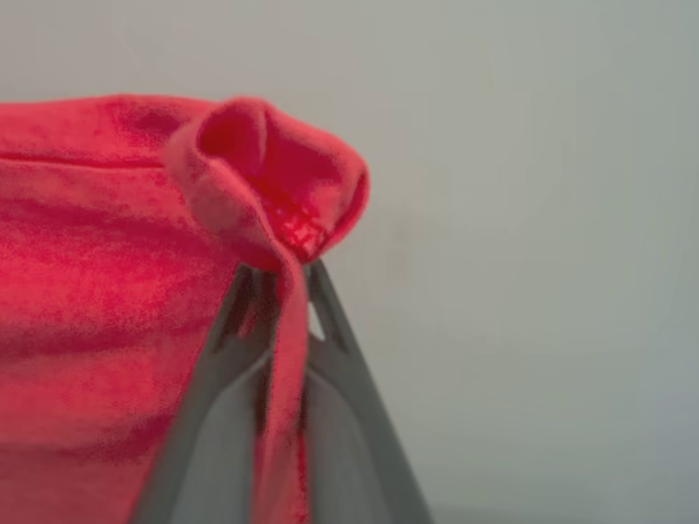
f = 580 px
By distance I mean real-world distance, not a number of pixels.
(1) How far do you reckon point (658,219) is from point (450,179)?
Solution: 12.3 centimeters
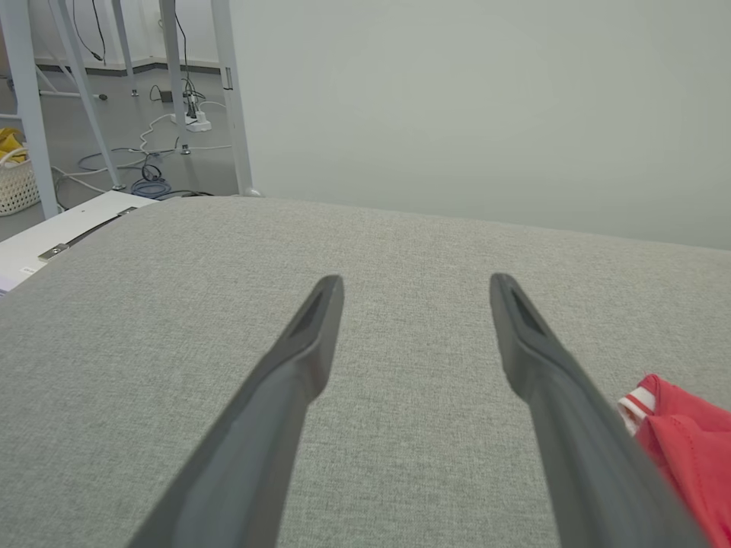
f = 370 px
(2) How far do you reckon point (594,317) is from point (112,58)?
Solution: 324.4 centimeters
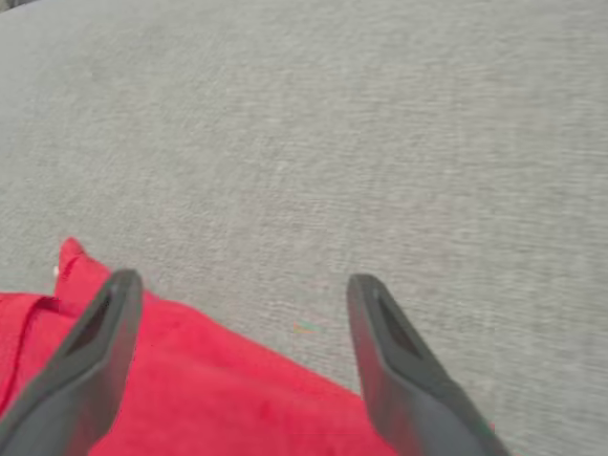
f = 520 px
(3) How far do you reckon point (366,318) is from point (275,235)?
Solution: 12.8 centimeters
